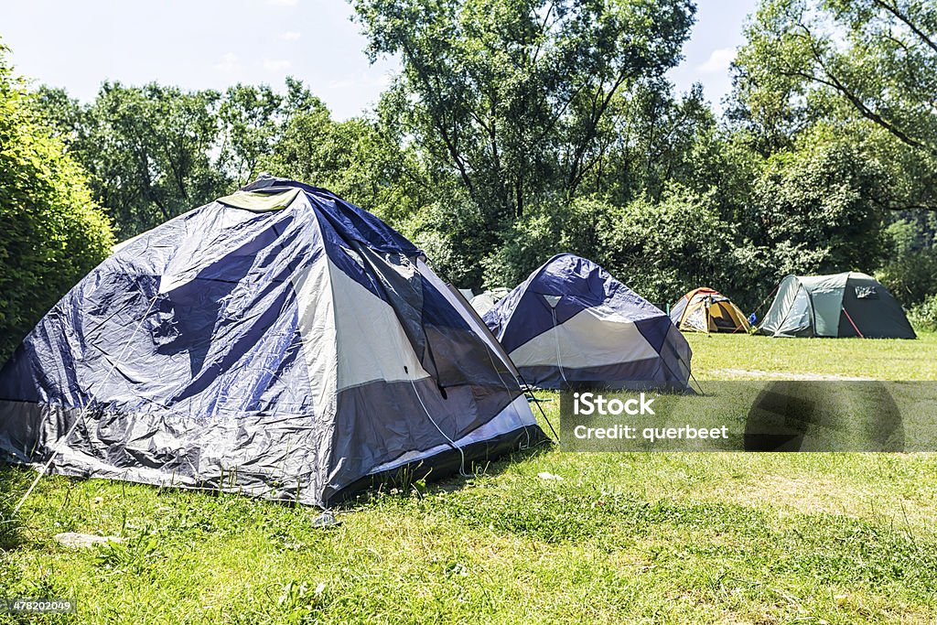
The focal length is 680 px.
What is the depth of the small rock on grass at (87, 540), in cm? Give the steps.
Endpoints: (55, 539), (121, 539)
Actual span ≈ 35.3 cm
Apparent span = 121 - 55 = 66 px
Depth = focal length · actual span / apparent span = 680 · 35.3 / 66 = 363.7 cm
